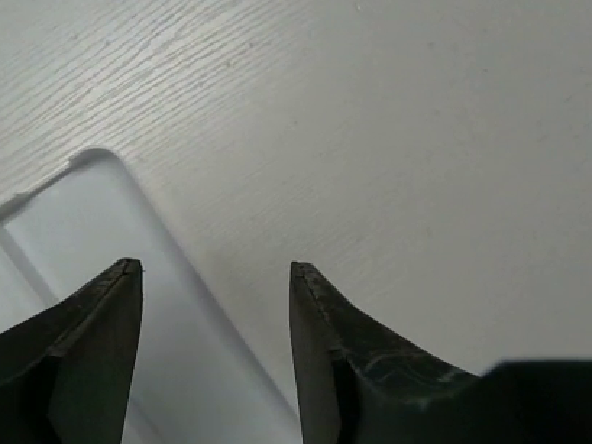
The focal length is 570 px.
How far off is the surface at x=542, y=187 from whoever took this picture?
40 cm
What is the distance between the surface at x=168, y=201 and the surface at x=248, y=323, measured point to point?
9 cm
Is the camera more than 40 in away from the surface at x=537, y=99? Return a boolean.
False
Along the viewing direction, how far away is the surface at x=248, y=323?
36 cm
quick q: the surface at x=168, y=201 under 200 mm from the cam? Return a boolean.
False
